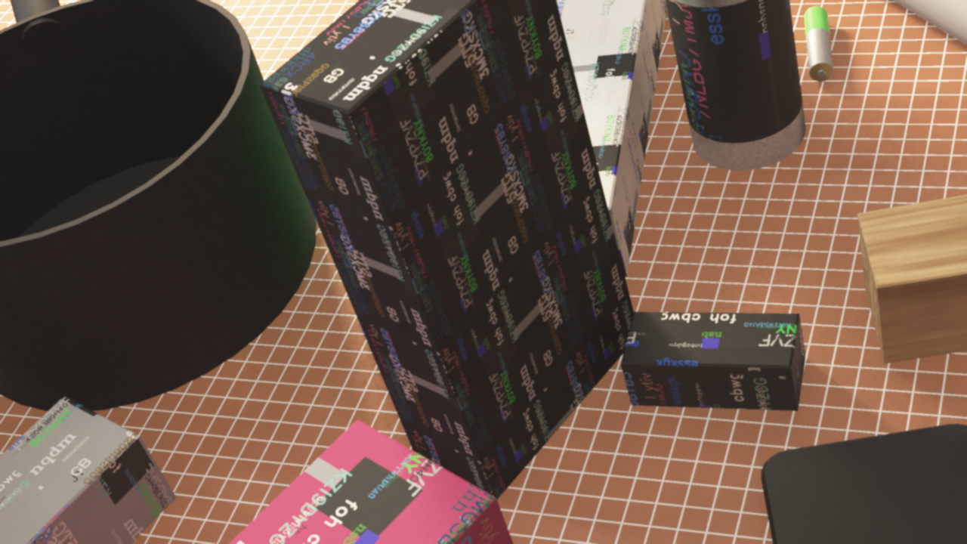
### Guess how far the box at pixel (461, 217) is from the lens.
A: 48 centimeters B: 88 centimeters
A

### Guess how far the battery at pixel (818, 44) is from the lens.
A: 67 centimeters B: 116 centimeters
A

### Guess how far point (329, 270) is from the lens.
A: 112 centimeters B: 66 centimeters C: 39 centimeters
B

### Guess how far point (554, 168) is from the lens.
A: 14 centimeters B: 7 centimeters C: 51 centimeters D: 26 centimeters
C

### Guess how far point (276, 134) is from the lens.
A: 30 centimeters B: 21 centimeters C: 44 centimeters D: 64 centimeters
D

